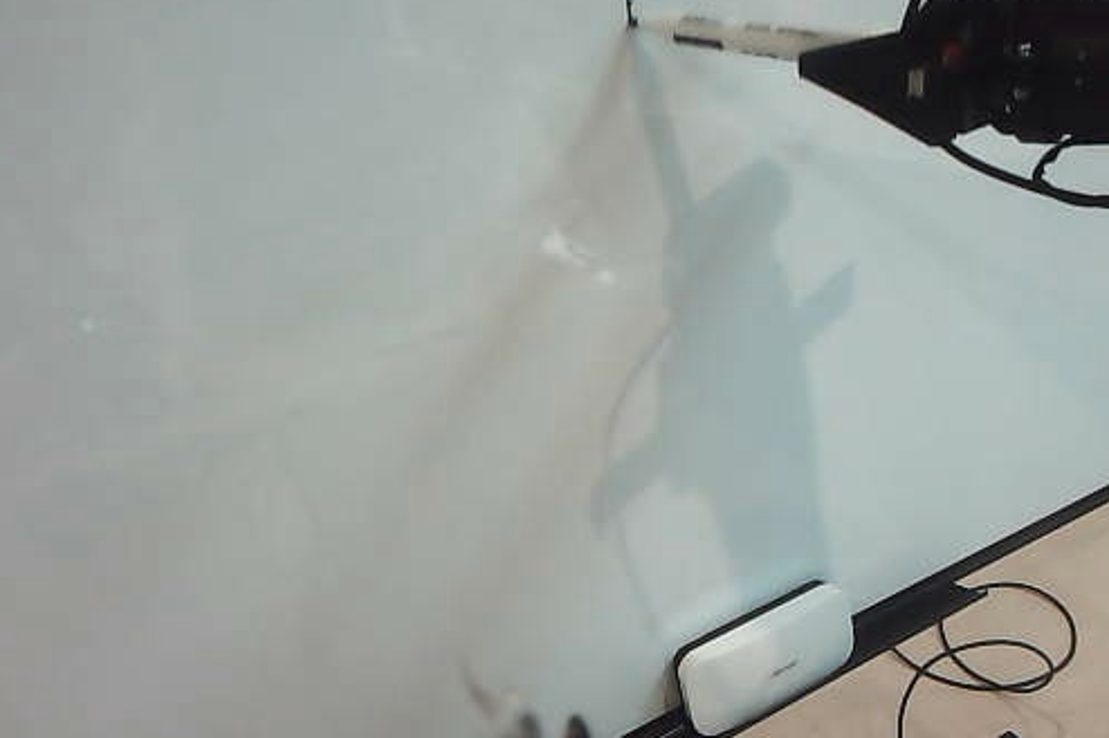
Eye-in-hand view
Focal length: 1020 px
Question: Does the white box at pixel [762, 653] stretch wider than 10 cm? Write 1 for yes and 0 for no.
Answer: 0

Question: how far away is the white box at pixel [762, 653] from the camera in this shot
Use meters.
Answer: About 0.668 m

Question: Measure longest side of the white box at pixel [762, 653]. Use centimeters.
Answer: About 13.2 cm

